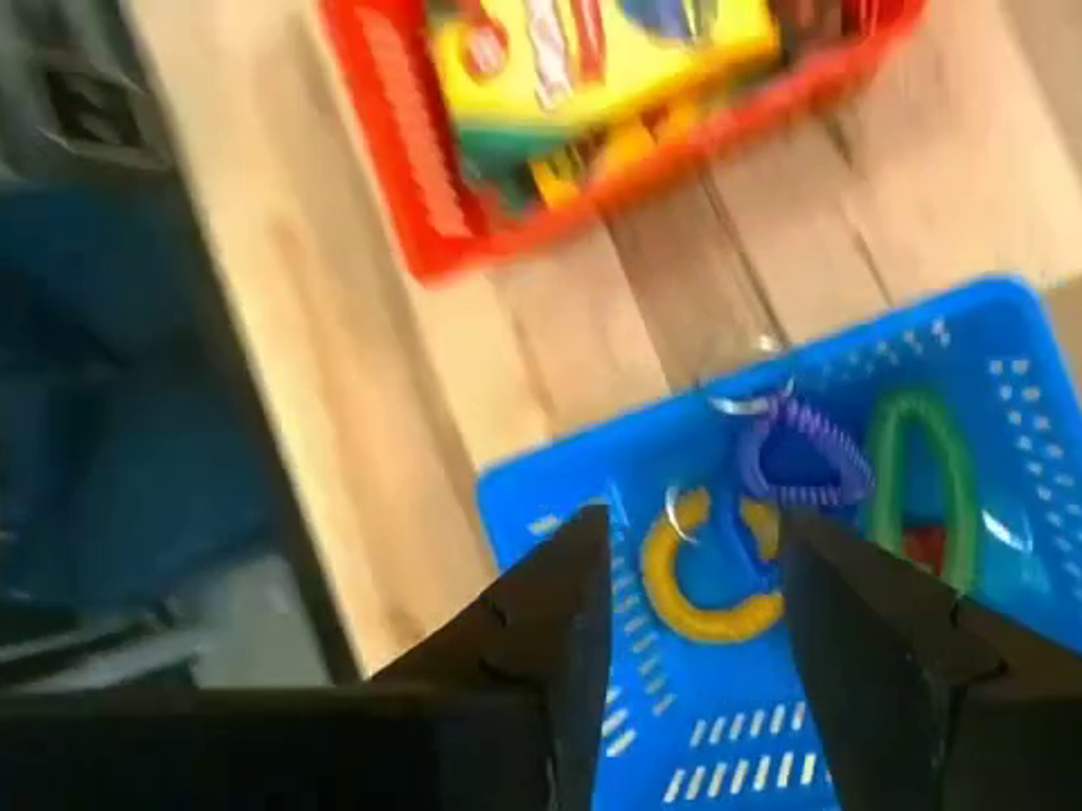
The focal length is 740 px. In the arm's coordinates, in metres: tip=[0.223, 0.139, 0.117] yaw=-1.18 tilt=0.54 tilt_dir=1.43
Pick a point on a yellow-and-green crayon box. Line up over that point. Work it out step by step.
Yellow-and-green crayon box: at (557, 66)
Where the gripper would land: (852, 447)
Error right in the image: about -0.081 m
Error up in the image: about 0.106 m
Image right, in the arm's axes = (cos(yaw), sin(yaw)) = (cos(-1.18), sin(-1.18)) = (0.381, -0.925)
Image up, in the arm's axes = (-sin(yaw), cos(yaw)) = (0.925, 0.381)
Move = error right * image right + error up * image up = -0.081 * (0.381, -0.925) + 0.106 * (0.925, 0.381) = (0.067, 0.115) m
New position = tip + move = (0.223, 0.139) + (0.067, 0.115) = (0.290, 0.254) m
Length of the move = sqrt(0.067^2 + 0.115^2) = 0.133 m
Lined up before the move (within 0.02 m)? 0.133 >= 0.02, so no
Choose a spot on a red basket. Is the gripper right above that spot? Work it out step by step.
Red basket: at (451, 239)
Where the gripper would land: (852, 447)
Error right in the image: about -0.120 m
Error up in the image: about 0.059 m
Image right, in the arm's axes = (cos(yaw), sin(yaw)) = (cos(-1.18), sin(-1.18)) = (0.381, -0.925)
Image up, in the arm's axes = (-sin(yaw), cos(yaw)) = (0.925, 0.381)
Move = error right * image right + error up * image up = -0.120 * (0.381, -0.925) + 0.059 * (0.925, 0.381) = (0.009, 0.133) m
New position = tip + move = (0.223, 0.139) + (0.009, 0.133) = (0.232, 0.272) m
Length of the move = sqrt(0.009^2 + 0.133^2) = 0.133 m
Lined up (within 0.02 m)? 0.133 >= 0.02, so no
